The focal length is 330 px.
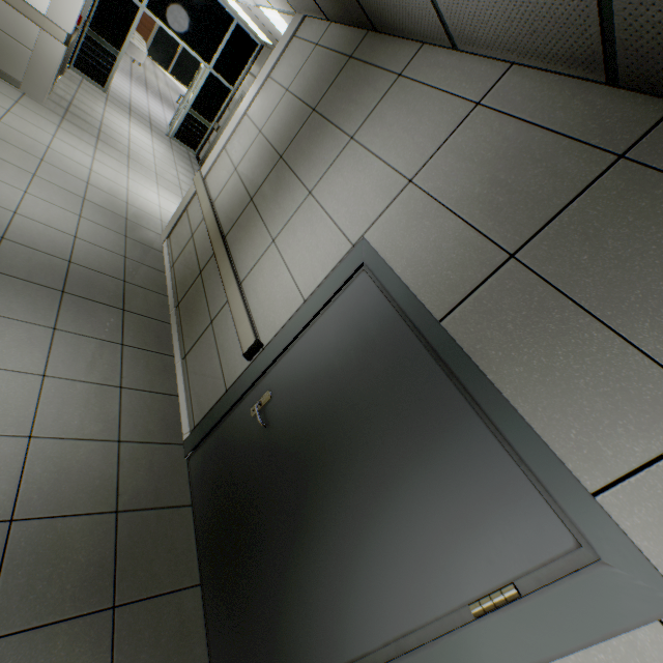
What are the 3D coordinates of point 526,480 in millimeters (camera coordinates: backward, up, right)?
(-1132, -508, 667)

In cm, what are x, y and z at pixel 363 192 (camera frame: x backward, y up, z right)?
(-217, 91, 21)

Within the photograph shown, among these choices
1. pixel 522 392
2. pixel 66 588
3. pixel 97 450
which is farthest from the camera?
pixel 97 450

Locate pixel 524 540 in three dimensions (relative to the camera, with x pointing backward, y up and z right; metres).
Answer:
(-1.09, -0.69, 0.64)

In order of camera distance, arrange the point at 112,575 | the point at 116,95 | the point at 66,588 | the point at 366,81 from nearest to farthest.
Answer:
the point at 66,588, the point at 112,575, the point at 366,81, the point at 116,95

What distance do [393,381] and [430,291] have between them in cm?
47

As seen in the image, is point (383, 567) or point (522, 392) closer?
point (522, 392)

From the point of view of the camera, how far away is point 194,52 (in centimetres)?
808

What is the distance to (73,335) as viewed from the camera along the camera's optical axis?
276 cm

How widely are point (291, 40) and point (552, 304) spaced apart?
4.28 meters

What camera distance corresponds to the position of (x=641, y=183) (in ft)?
3.84

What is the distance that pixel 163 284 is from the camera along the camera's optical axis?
4113 mm

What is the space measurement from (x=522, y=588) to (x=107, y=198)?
231 inches

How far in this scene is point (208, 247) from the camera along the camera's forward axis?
12.0 feet

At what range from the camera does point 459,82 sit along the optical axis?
1.88 metres

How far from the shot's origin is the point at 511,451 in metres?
1.20

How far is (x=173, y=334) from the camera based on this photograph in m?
3.57

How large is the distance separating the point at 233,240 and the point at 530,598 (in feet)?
10.7

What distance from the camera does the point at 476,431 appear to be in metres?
1.28

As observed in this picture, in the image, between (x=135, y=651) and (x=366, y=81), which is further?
(x=366, y=81)

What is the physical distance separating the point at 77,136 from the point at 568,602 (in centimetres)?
764

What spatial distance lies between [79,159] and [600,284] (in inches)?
254
